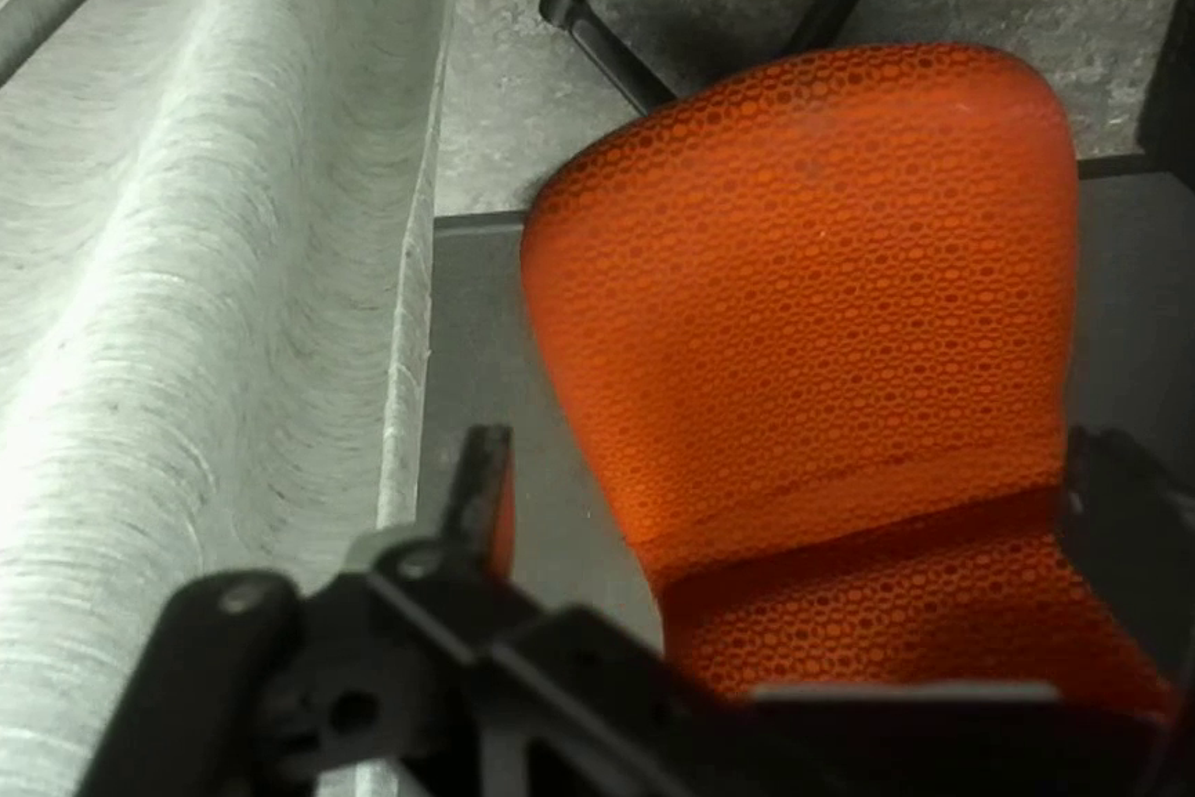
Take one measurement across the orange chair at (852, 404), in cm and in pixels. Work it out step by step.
Physical size ≈ 49.0 cm
Endpoints: (580, 450), (1067, 368)
Size in pixels = √((1067 − 580)² + (450 − 368)²) = 494 px
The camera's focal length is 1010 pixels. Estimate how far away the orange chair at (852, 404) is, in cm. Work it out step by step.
Depth = focal length × physical size ÷ size in pixels = 1010 × 49.0 ÷ 494 = 100.2 cm
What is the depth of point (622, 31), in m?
1.373
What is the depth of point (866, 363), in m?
0.969
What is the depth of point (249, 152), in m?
0.531
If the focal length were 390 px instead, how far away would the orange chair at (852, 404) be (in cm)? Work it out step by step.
Depth = focal length × physical size ÷ size in pixels = 390 × 49.0 ÷ 494 = 38.7 cm
